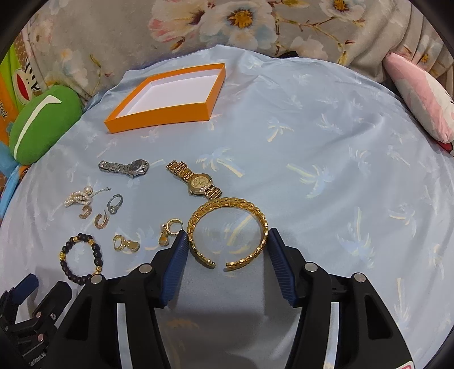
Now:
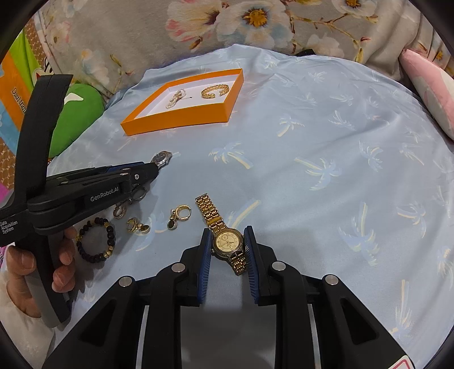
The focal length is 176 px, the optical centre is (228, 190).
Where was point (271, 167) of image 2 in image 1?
[264, 174]
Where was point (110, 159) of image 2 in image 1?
[89, 167]
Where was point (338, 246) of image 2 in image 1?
[337, 253]
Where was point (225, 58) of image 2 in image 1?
[207, 59]
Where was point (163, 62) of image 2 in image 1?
[143, 63]
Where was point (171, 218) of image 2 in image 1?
[162, 234]
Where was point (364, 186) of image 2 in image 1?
[357, 190]
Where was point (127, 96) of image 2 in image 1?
[105, 98]
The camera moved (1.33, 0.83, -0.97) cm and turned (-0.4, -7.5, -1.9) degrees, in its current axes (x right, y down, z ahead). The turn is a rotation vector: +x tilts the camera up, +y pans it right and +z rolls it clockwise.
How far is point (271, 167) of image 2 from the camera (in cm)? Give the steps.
Same point in image 1: (264, 174)
Lens distortion: small
Without the rotation = (264, 174) rotated by (0.4, 7.5, 1.9) degrees = (289, 174)
Parallax in x = 289 - 271 = 18 px
Pixels from centre = 289 - 228 = 61 px
Depth = (focal length * move right - pixels from centre * move ahead) / parallax = (176 * 1.33 - 61 * (-0.97)) / 18 = (234.08 - (-59.17)) / 18 = 293.25 / 18 = 16.3 cm
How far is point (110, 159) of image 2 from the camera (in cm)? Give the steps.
Same point in image 1: (89, 167)
Lens distortion: too large to triangulate
Depth ~ 24.9 cm
